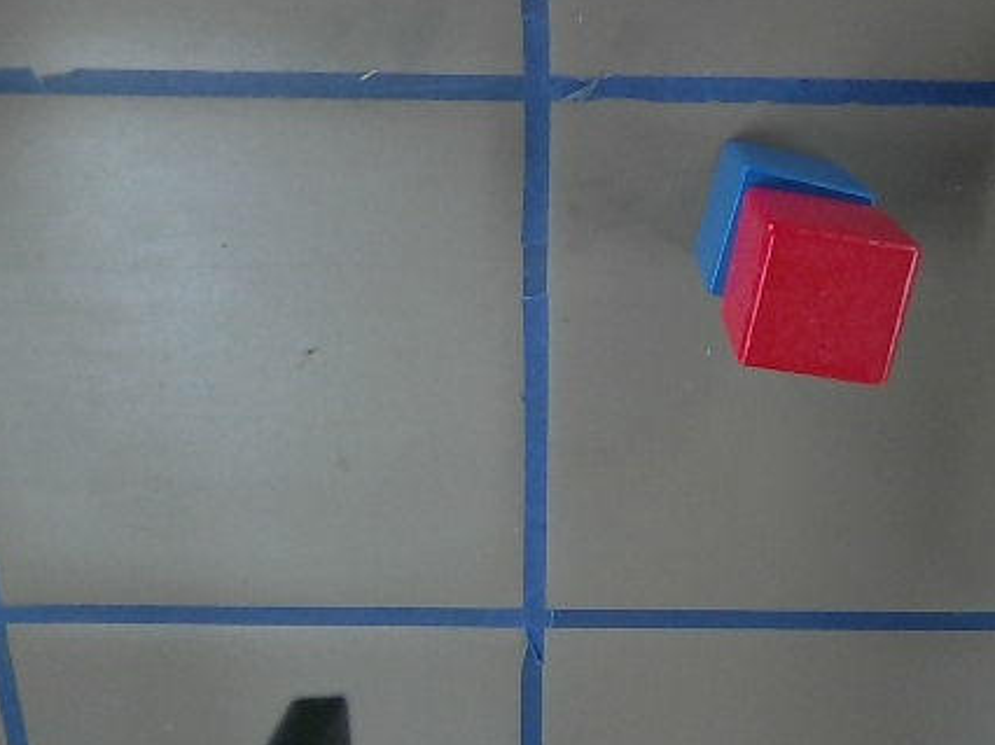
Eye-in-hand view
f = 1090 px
I need to know whether the blue block at pixel 746,164 is less than 0.39 metres from the hand's fingertips. Write 1 for yes and 0 for no.
=> 1
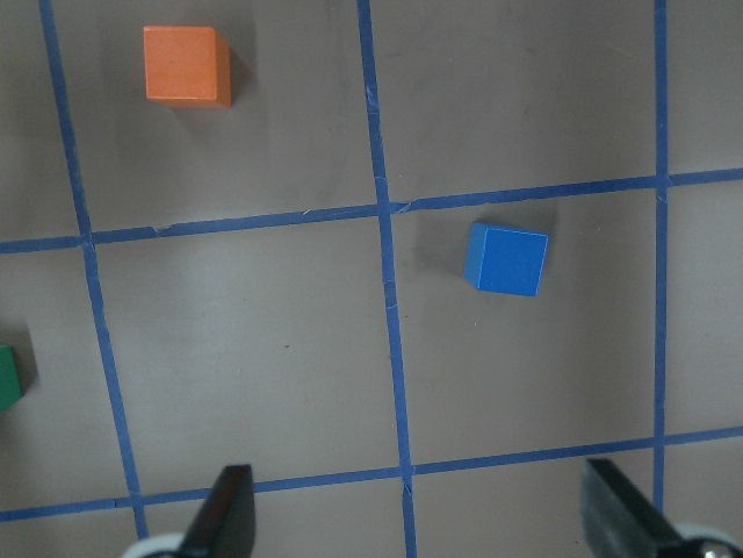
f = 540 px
I need to know whether the blue block at pixel 504,256 is less than 0.1 metres from the hand's fingertips. Write 1 for yes and 0 for no.
=> 0
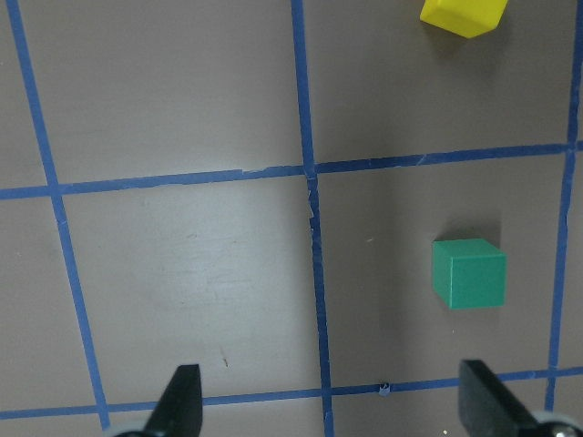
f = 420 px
I need to know whether the green block at pixel 468,266 is less than 0.4 metres from the hand's fingertips. Write 1 for yes and 0 for no.
=> 1
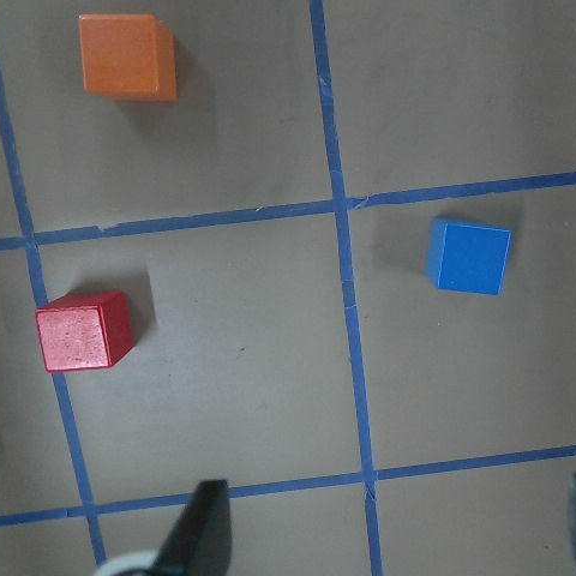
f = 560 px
I need to know whether the blue block at pixel 467,251 is less than 0.6 metres from the hand's fingertips. Write 1 for yes and 0 for no.
=> 1
